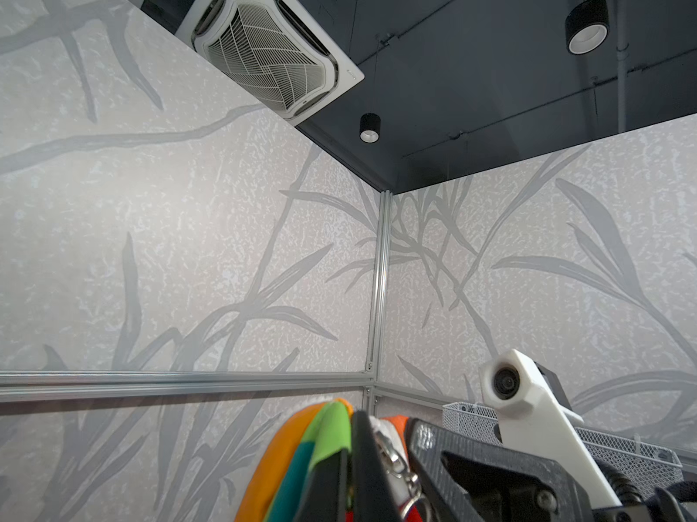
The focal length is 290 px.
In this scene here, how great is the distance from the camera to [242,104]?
2.055 ft

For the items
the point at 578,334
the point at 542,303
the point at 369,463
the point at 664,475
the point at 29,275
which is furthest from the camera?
the point at 542,303

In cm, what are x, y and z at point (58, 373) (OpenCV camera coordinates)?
(-36.7, 13.3, 37.3)

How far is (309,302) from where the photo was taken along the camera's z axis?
0.734m

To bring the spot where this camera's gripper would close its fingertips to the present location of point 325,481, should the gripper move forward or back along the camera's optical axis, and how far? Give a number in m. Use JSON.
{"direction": "back", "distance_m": 0.029}

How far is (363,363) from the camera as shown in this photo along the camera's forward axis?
865 millimetres

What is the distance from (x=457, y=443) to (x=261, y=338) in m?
0.561

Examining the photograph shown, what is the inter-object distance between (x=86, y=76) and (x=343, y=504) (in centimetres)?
62.0

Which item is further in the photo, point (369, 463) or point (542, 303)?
point (542, 303)

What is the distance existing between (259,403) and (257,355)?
95mm

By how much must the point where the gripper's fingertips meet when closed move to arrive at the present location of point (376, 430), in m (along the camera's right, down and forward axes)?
(0.011, 0.009, 0.016)

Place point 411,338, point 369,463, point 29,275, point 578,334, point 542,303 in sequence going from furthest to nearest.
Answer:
point 411,338
point 542,303
point 578,334
point 29,275
point 369,463

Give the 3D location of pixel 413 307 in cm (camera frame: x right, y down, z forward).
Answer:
(18.8, 12.7, 84.6)

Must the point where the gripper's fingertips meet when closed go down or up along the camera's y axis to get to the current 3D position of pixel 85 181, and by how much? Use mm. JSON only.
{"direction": "up", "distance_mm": 159}

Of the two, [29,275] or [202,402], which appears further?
[202,402]

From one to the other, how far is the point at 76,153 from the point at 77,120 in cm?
4.6

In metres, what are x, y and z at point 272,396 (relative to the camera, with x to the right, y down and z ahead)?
(-0.164, 0.276, 0.638)

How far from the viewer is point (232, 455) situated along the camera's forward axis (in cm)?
56.5

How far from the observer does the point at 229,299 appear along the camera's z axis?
58.3cm

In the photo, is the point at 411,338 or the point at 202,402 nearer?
the point at 202,402

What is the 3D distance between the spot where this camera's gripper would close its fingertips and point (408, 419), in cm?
4.1

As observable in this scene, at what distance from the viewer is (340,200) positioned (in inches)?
32.99

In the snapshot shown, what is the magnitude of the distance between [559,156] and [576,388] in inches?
18.84

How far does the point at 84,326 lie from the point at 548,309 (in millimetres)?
839

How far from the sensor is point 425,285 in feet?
2.745

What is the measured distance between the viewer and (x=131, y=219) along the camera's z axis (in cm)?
46.9

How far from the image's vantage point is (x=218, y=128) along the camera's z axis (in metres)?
0.583
